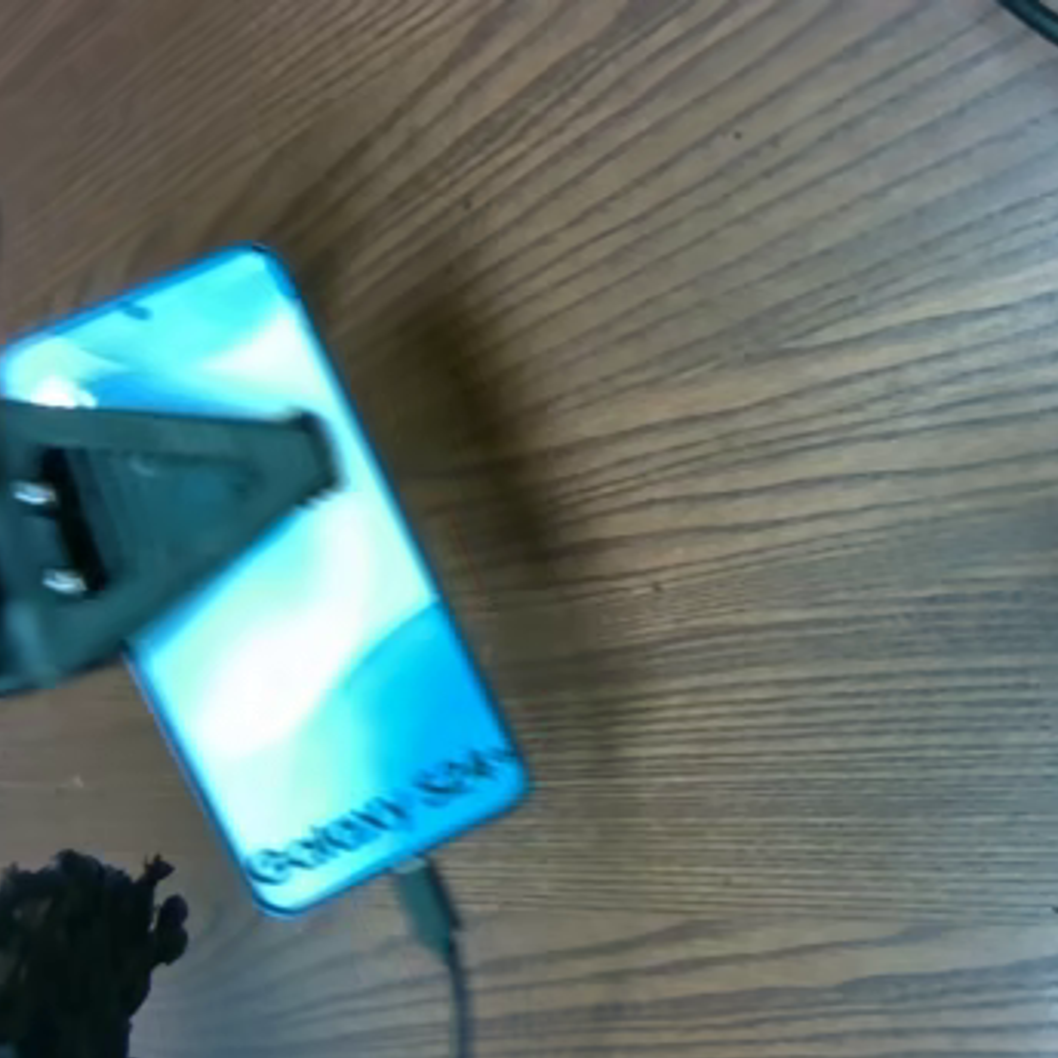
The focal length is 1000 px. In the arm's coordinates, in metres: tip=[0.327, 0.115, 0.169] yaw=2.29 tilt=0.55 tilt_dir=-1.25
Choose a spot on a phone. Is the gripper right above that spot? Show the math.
Phone: pixel (315, 690)
Going straight down, the gripper lands at: (999, 553)
Gap right in the picture ~ -0.143 m
Gap up in the picture ~ -0.034 m
Picture right, in the arm's axes = (cos(yaw), sin(yaw)) = (cos(2.29), sin(2.29)) = (-0.659, 0.752)
Picture up, in the arm's axes = (-sin(yaw), cos(yaw)) = (-0.752, -0.659)
Move = gap right * picture right + gap up * picture up = -0.143 * (-0.659, 0.752) + (-0.034) * (-0.752, -0.659) = (0.120, -0.085) m
New position = tip + move = (0.327, 0.115) + (0.120, -0.085) = (0.447, 0.030) m
Distance to move = sqrt(0.120**2 + (-0.085)**2) = 0.147 m
Lined up (within 0.02 m)? 0.147 >= 0.02, so no
